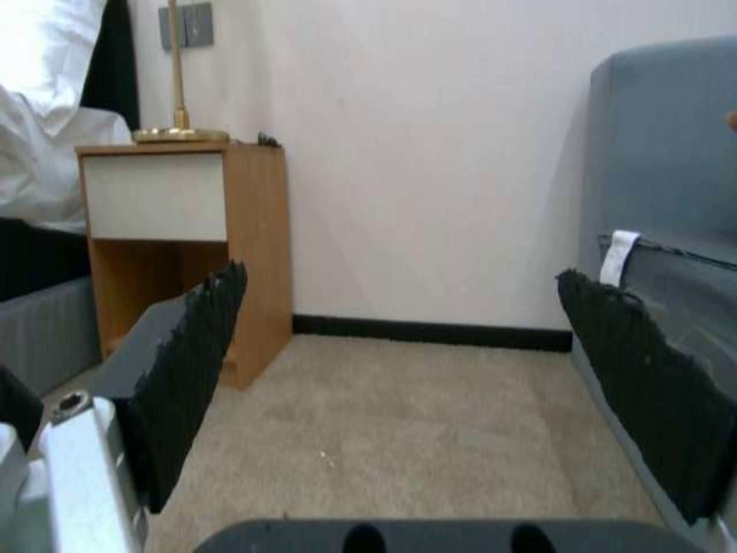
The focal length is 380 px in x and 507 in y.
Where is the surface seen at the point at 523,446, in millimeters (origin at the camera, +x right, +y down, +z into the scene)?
(297, 244, 721)

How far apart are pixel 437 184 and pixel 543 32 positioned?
1.275 feet

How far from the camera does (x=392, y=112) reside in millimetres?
1061

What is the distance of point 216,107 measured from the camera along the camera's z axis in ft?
3.807

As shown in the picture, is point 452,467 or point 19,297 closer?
point 452,467

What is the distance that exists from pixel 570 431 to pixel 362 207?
26.82 inches

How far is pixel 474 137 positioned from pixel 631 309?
100.6cm

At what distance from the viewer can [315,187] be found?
113.2 centimetres

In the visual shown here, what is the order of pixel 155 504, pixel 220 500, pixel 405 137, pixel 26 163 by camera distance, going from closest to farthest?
pixel 155 504, pixel 220 500, pixel 26 163, pixel 405 137

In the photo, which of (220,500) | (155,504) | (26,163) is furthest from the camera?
(26,163)

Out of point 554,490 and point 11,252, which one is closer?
point 554,490

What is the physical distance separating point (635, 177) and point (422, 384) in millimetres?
589

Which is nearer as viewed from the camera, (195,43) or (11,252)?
(11,252)

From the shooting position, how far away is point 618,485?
24.76 inches

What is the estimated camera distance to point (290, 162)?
113.8cm

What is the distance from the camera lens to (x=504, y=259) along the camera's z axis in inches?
41.52

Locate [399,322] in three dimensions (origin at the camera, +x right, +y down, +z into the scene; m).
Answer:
(0.091, 0.099, 1.137)

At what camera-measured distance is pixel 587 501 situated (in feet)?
1.976

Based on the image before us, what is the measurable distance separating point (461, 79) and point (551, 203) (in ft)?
1.152

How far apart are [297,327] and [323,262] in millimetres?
183

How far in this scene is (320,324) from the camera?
46.54 inches

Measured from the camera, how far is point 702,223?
0.782m

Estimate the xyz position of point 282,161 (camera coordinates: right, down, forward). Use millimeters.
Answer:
(-257, -260, 1104)
